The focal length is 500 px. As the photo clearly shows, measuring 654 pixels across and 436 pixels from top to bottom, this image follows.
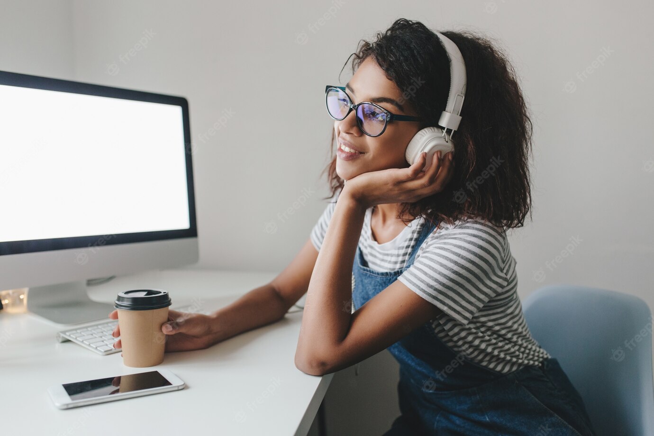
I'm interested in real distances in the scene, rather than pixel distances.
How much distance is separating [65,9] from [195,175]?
2.36ft

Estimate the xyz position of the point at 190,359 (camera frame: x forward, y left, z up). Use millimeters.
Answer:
(858, 234, -242)

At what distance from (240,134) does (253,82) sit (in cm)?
18

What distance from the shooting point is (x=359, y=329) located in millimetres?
815

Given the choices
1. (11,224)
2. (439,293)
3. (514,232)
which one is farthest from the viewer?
(514,232)

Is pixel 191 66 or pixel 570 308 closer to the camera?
pixel 570 308

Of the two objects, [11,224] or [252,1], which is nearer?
[11,224]

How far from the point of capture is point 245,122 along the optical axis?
1656 mm

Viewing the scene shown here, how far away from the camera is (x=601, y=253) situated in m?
1.44

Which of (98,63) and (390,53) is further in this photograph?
(98,63)

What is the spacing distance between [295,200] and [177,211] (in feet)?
1.53

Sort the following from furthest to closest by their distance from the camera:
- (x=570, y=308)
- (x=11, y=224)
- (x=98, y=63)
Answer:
1. (x=98, y=63)
2. (x=570, y=308)
3. (x=11, y=224)

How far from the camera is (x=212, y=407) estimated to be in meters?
0.68

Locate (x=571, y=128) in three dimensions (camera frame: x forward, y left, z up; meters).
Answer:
(1.43, -0.70, 0.26)

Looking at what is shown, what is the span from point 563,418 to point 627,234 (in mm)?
753

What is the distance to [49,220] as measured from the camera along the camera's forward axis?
3.30 feet

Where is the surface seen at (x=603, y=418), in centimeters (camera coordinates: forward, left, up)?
(102, -56, -41)

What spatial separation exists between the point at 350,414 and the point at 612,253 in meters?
0.96

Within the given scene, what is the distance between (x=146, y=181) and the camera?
1185 mm

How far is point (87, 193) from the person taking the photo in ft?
3.50

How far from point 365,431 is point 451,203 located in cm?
105

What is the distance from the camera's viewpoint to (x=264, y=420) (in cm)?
64

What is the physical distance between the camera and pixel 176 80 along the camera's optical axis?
1.70m
